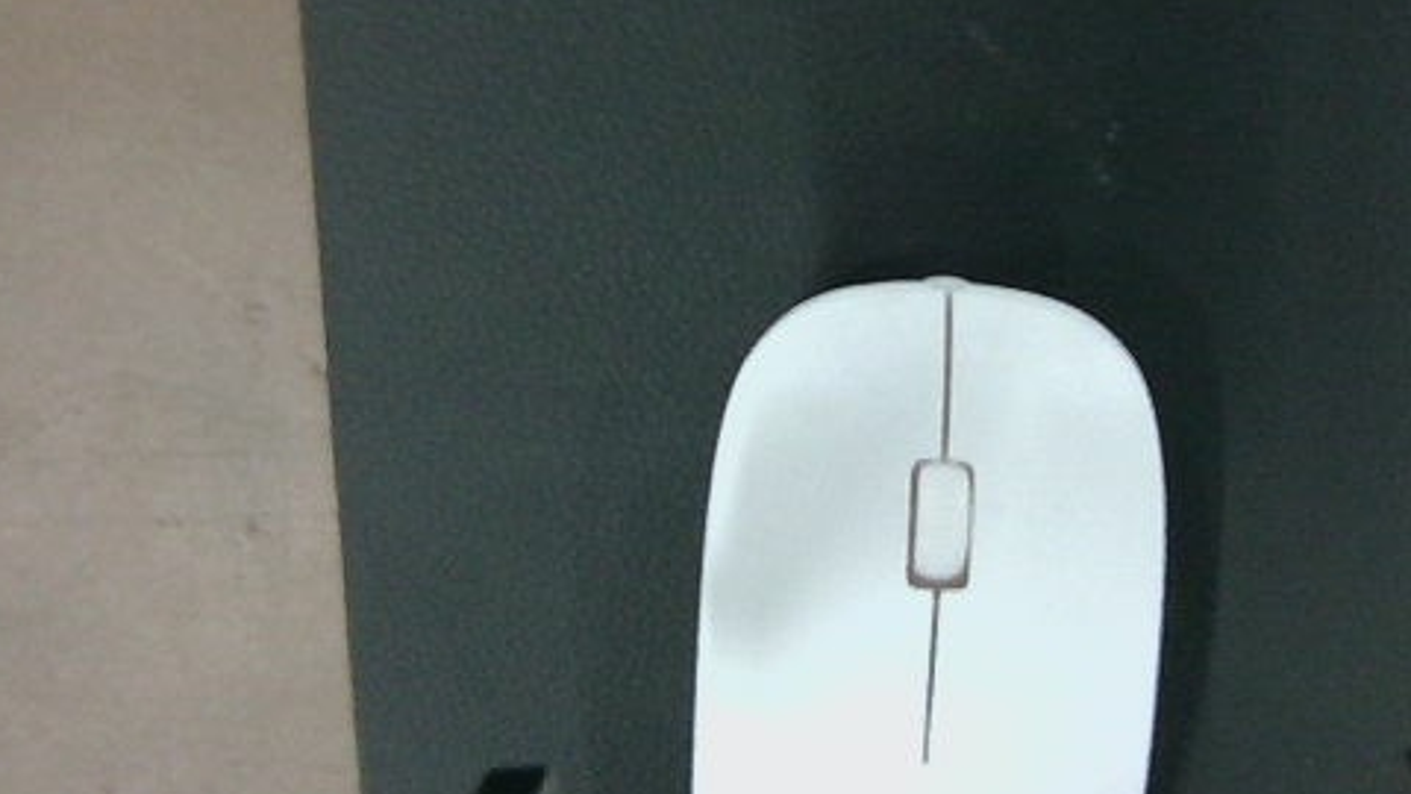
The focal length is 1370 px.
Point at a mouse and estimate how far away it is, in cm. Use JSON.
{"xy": [933, 539], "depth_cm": 17.2}
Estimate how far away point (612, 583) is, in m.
0.19
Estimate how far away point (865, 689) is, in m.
0.17
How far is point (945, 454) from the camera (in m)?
0.17
